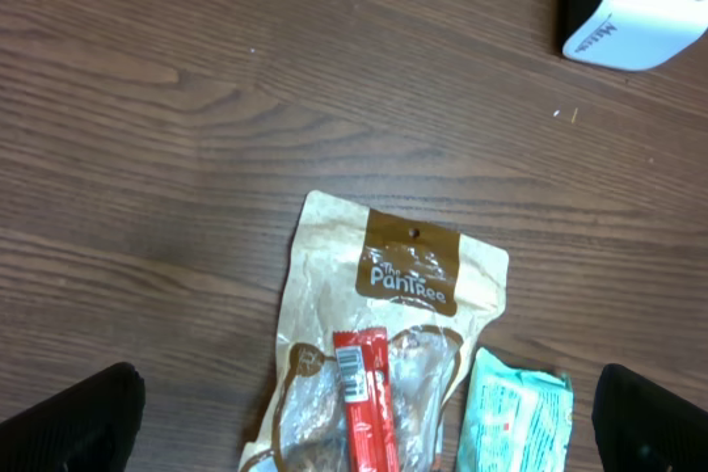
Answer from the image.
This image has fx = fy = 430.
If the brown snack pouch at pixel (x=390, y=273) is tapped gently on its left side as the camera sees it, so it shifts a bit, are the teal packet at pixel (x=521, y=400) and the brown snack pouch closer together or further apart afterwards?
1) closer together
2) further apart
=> 1
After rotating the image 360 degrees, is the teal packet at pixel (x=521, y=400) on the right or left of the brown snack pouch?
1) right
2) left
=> 1
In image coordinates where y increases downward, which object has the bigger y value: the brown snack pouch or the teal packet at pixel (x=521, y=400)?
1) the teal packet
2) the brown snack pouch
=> 1
